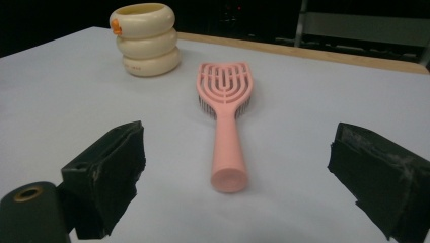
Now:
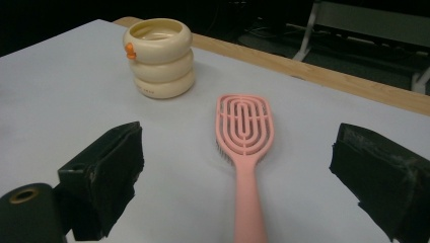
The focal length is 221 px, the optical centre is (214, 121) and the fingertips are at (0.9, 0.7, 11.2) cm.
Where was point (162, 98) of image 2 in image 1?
[149, 76]
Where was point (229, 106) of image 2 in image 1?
[211, 69]
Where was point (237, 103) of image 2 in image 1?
[219, 67]
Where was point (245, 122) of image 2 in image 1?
[226, 79]
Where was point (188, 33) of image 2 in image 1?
[170, 12]
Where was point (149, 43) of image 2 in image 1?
[133, 17]
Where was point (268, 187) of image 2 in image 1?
[250, 135]
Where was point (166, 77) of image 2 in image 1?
[151, 52]
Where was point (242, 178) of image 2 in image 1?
[222, 120]
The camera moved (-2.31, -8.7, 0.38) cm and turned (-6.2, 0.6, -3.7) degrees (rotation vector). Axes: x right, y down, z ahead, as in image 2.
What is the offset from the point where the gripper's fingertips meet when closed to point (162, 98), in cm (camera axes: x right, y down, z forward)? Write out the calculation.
Match in image 1: (149, 76)
Lens distortion: small
Corrected for the turn = (149, 76) rotated by (6.2, -0.6, 3.7) degrees = (148, 46)
Shift in y = 46 − 98 = -52 px
Pixels from centre = 46 − 121 = -75 px
Depth = (focal length × move down − pixels from centre × move ahead) ÷ shift = (221 × (-8.7) − (-75) × 0.38) ÷ (-52) = (-1922.7 − (-28.5)) ÷ (-52) = -1894.2 ÷ (-52) = 36.4 cm
Right of the camera = (x − centre x) × depth ÷ focal length = (162 − 214) × 36.4 ÷ 221 = -8.6 cm
Down from the camera = (y − centre y) × depth ÷ focal length = (98 − 121) × 36.4 ÷ 221 = -3.8 cm
From the fingertips = (right, down, depth) − fingertips = (-8.6, -3.8, 36.4) − (0.9, 0.7, 11.2) = (-9.5, -4.5, 25.2) cm
Between the fingers? no
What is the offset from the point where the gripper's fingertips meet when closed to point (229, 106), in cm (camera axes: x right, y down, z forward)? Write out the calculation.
Match in image 1: (211, 69)
Lens distortion: small
Corrected for the turn = (211, 69) rotated by (6.2, -0.6, 3.7) degrees = (213, 43)
Shift in y = 43 − 106 = -63 px
Pixels from centre = 43 − 121 = -78 px
Depth = (focal length × move down − pixels from centre × move ahead) ÷ shift = (221 × (-8.7) − (-78) × 0.38) ÷ (-63) = (-1922.7 − (-29.64)) ÷ (-63) = -1893.06 ÷ (-63) = 30.0 cm
Right of the camera = (x − centre x) × depth ÷ focal length = (229 − 214) × 30.0 ÷ 221 = 2.0 cm
Down from the camera = (y − centre y) × depth ÷ focal length = (106 − 121) × 30.0 ÷ 221 = -2.0 cm
From the fingertips = (right, down, depth) − fingertips = (2.0, -2.0, 30.0) − (0.9, 0.7, 11.2) = (1.1, -2.7, 18.8) cm
Between the fingers? no
